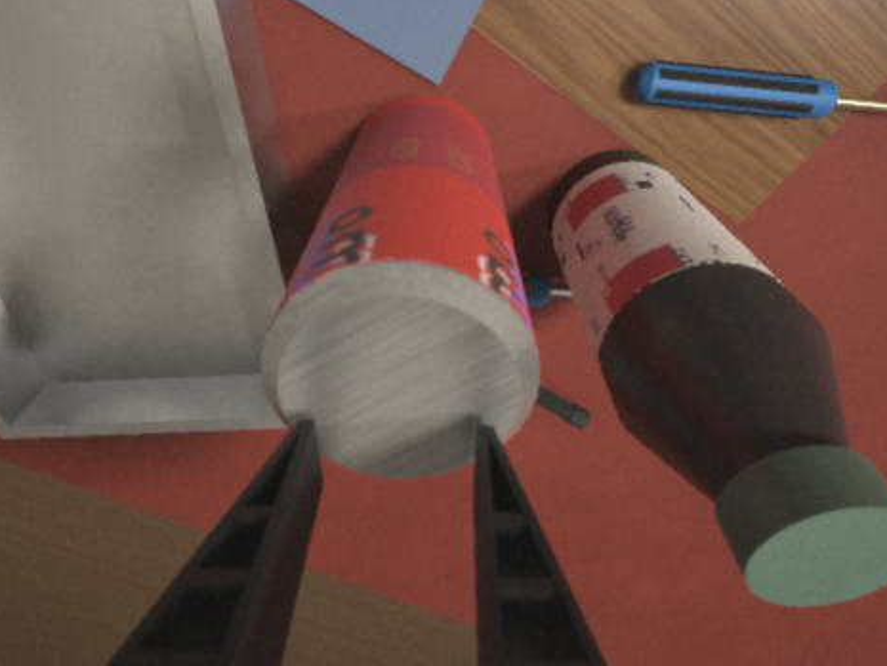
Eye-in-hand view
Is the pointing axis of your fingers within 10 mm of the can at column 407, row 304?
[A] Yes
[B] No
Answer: [B]
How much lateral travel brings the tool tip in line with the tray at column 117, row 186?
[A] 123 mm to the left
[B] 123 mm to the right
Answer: [A]
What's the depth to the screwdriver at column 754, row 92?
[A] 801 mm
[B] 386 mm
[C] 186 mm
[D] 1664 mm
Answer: [C]
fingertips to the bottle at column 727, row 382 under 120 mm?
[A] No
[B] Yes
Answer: [B]
